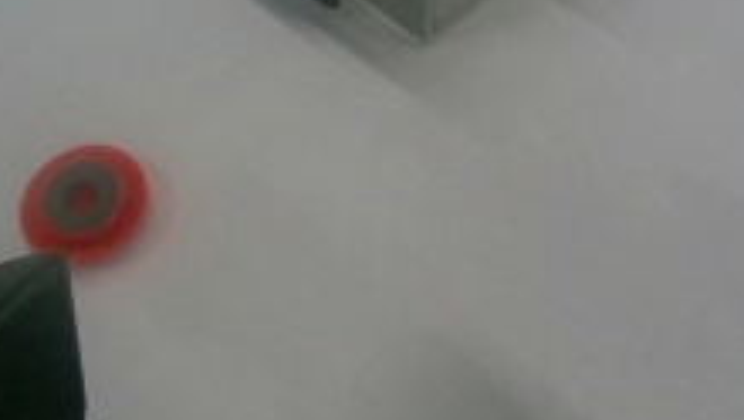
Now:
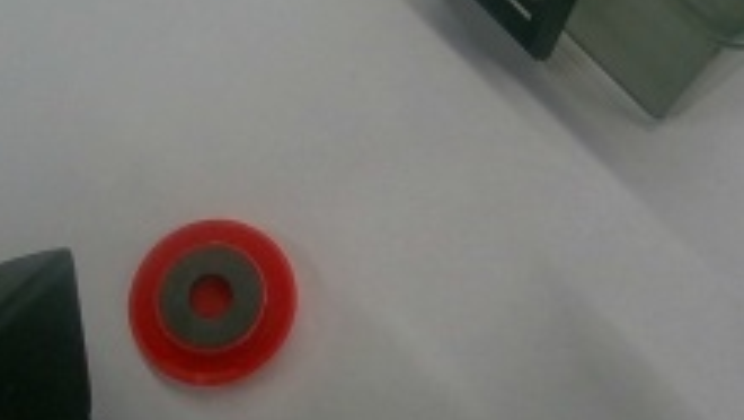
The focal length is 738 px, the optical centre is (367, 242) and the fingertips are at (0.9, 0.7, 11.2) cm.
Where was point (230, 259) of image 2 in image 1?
[97, 170]
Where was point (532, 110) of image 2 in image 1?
[334, 49]
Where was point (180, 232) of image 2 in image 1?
[60, 156]
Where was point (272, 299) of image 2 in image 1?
[128, 196]
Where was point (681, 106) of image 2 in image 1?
[434, 23]
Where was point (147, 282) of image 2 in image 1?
[33, 193]
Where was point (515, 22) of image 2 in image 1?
out of view
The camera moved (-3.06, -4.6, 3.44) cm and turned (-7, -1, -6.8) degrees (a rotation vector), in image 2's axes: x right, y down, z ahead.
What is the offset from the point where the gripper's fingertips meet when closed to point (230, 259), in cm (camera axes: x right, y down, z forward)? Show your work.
Match in image 1: (97, 170)
Lens distortion: small
Without the rotation = (97, 170) rotated by (7, 1, 6.8) degrees = (122, 47)
Parallax in y = 47 - 259 = -212 px
Pixels from centre = 47 - 242 = -195 px
Depth = (focal length * move down - pixels from centre * move ahead) / parallax = (738 * (-4.6) - (-195) * 3.44) / (-212) = (-3394.8 - (-670.8)) / (-212) = -2724 / (-212) = 12.8 cm
Right of the camera = (x - centre x) * depth / focal length = (230 - 367) * 12.8 / 738 = -2.4 cm
Down from the camera = (y - centre y) * depth / focal length = (259 - 242) * 12.8 / 738 = 0.3 cm
Offset = (right, down, depth) - fingertips = (-2.4, 0.3, 12.8) - (0.9, 0.7, 11.2) = (-3.3, -0.4, 1.6) cm
Between the fingers? no
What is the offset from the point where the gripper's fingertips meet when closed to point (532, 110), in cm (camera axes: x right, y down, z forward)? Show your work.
Match in image 1: (334, 49)
Lens distortion: small
Without the rotation = (334, 49) rotated by (7, 1, 6.8) degrees = (375, -53)
Parallax in y = -53 - 110 = -163 px
Pixels from centre = -53 - 242 = -295 px
Depth = (focal length * move down - pixels from centre * move ahead) / parallax = (738 * (-4.6) - (-295) * 3.44) / (-163) = (-3394.8 - (-1014.8)) / (-163) = -2380 / (-163) = 14.6 cm
Right of the camera = (x - centre x) * depth / focal length = (532 - 367) * 14.6 / 738 = 3.3 cm
Down from the camera = (y - centre y) * depth / focal length = (110 - 242) * 14.6 / 738 = -2.6 cm
Offset = (right, down, depth) - fingertips = (3.3, -2.6, 14.6) - (0.9, 0.7, 11.2) = (2.4, -3.3, 3.4) cm
Between the fingers? no
